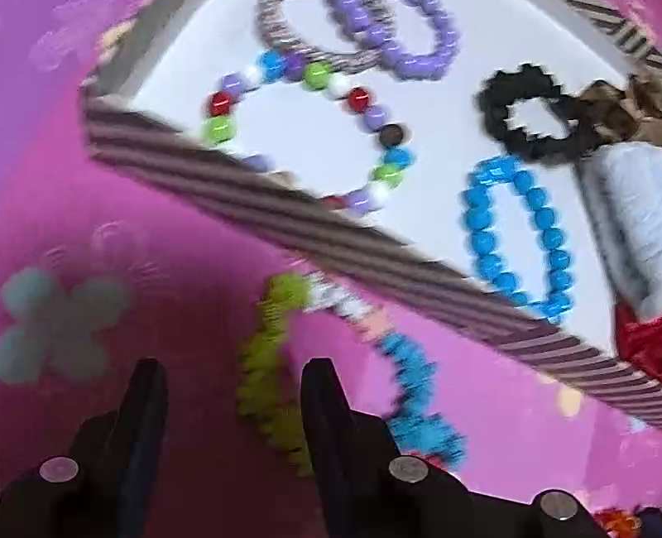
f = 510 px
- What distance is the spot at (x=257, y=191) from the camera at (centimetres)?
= 13.1
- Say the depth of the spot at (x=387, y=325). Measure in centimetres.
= 16.7
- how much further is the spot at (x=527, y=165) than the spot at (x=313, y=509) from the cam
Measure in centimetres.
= 7.7
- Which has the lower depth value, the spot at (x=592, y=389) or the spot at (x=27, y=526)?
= spot at (x=27, y=526)
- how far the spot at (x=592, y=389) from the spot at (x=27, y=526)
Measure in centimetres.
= 20.0
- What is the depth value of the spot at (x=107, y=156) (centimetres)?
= 13.9
